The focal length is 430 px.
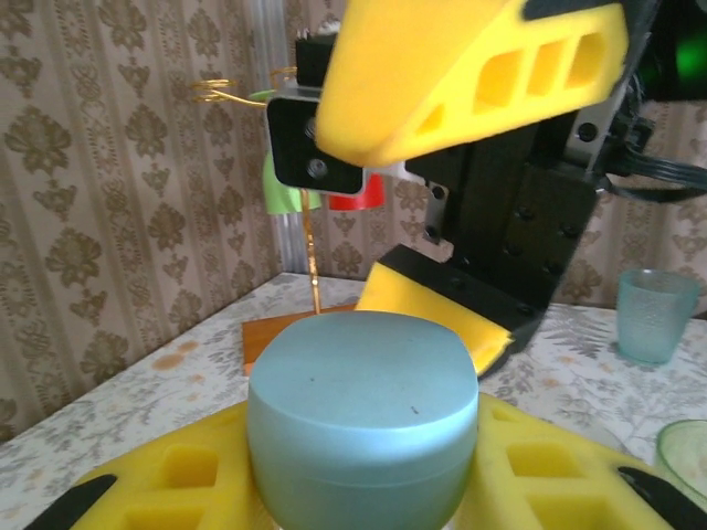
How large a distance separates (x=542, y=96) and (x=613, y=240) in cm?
67.9

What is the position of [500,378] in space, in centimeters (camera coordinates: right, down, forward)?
(16.7, 13.1, 49.8)

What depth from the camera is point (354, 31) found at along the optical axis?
0.237 feet

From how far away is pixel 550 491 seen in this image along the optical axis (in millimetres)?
56

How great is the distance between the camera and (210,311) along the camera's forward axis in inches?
28.51

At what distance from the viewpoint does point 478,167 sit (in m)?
0.147

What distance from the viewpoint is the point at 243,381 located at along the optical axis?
1.715 feet

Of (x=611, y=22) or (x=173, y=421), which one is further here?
(x=173, y=421)

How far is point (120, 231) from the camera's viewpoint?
0.564 m

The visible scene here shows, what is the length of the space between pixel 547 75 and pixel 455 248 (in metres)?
0.097

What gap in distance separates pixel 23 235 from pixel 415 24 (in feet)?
1.769

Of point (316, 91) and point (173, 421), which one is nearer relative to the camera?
point (316, 91)

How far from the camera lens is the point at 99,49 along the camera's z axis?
517mm

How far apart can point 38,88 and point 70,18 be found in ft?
0.308

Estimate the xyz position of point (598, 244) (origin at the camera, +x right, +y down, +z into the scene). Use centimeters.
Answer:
(37.7, -3.3, 66.8)

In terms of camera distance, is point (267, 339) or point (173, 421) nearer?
point (173, 421)

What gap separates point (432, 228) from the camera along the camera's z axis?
0.606 ft
